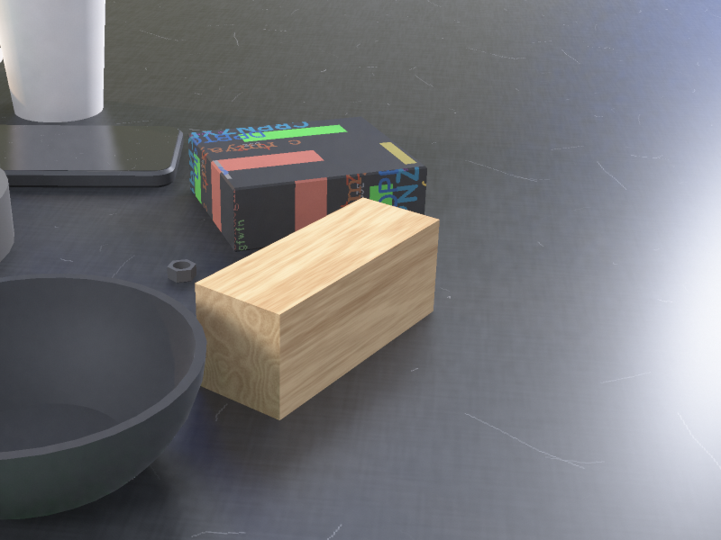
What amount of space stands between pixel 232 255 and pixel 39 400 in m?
0.126

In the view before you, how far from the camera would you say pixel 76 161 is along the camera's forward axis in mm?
500

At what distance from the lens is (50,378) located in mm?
328

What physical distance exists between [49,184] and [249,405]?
0.677ft

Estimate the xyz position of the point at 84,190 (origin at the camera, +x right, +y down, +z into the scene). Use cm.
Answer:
(-12.6, -3.6, 49.0)

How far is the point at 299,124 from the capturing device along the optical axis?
0.497 metres

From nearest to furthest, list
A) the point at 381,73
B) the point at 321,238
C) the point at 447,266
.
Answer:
1. the point at 321,238
2. the point at 447,266
3. the point at 381,73

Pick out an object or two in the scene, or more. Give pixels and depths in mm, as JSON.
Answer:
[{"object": "nut", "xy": [181, 271], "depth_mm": 407}]

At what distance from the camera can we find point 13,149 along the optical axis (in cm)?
51.1

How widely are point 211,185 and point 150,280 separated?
0.063 metres

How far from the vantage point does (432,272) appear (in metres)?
0.385

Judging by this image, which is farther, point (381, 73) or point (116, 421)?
point (381, 73)

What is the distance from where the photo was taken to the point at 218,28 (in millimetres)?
780

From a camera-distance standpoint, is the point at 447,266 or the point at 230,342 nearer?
the point at 230,342

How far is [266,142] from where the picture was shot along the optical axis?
47.3cm

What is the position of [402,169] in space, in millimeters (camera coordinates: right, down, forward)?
(17, -42, 449)

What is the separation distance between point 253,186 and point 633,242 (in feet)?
0.533

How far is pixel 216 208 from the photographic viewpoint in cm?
45.2
